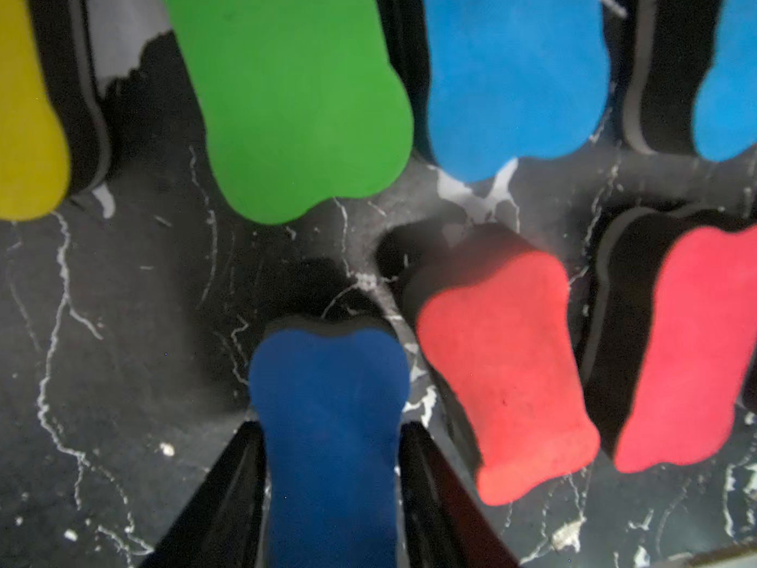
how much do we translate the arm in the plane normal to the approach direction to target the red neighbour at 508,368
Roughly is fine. Right: 4 cm, up: 2 cm
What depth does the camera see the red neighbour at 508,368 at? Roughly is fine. Around 9 cm
